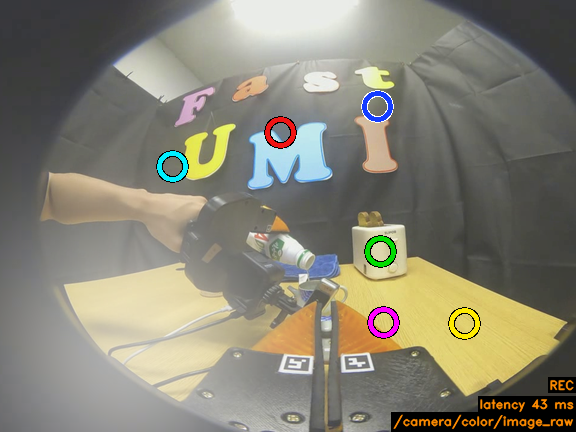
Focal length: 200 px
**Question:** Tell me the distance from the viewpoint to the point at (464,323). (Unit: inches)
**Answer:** 5.2

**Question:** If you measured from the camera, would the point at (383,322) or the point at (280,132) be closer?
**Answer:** point at (383,322)

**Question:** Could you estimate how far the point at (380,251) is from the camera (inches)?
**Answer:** 17.3

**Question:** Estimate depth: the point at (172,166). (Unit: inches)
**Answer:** 34.5

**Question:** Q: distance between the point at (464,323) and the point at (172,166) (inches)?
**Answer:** 49.1

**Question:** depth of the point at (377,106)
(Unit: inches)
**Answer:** 27.4

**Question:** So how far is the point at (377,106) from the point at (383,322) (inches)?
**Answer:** 37.8

